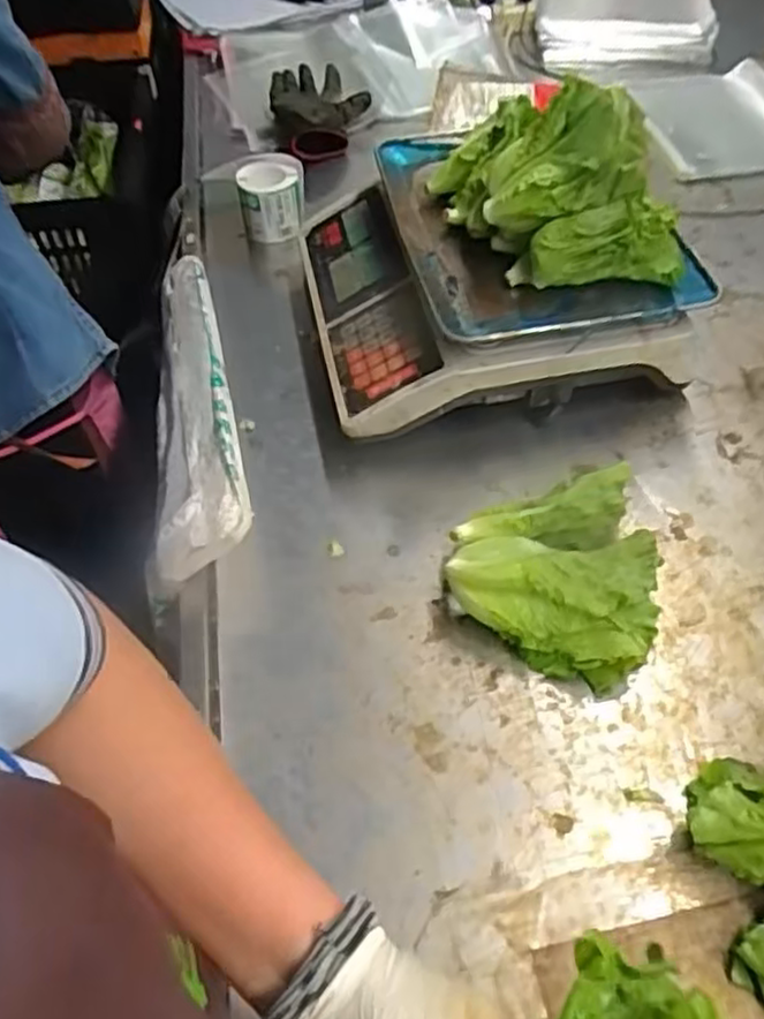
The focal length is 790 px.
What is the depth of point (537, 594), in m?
0.570
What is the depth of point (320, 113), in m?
1.028
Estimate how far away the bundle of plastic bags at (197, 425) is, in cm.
69.2
